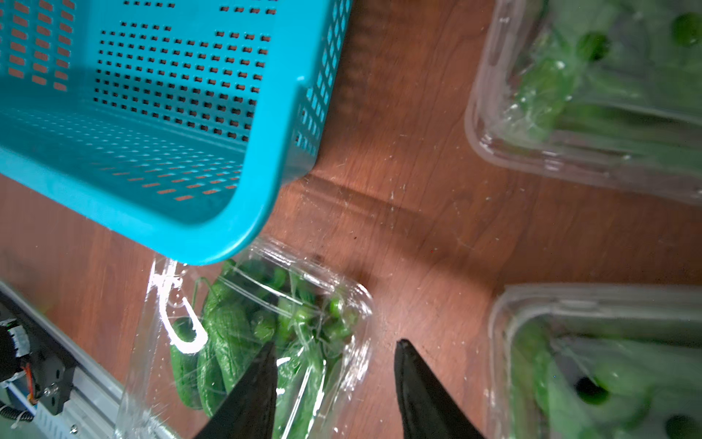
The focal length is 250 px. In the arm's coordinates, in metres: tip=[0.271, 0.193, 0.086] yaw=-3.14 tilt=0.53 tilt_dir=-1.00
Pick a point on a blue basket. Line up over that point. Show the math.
Blue basket: at (164, 104)
Spot straight below the gripper: (377, 294)
Gap right in the picture ~ -0.188 m
Gap up in the picture ~ 0.138 m
Picture right, in the arm's axes = (cos(yaw), sin(yaw)) = (cos(-3.14), sin(-3.14)) = (-1.000, -0.002)
Picture up, in the arm's axes = (-sin(yaw), cos(yaw)) = (0.002, -1.000)
Move = gap right * picture right + gap up * picture up = -0.188 * (-1.000, -0.002) + 0.138 * (0.002, -1.000) = (0.188, -0.138) m
Goal = tip + move = (0.271, 0.193) + (0.188, -0.138) = (0.459, 0.055) m
Distance to move = sqrt(0.188**2 + (-0.138)**2) = 0.233 m
Lined up already (within 0.02 m)? 0.233 >= 0.02, so no
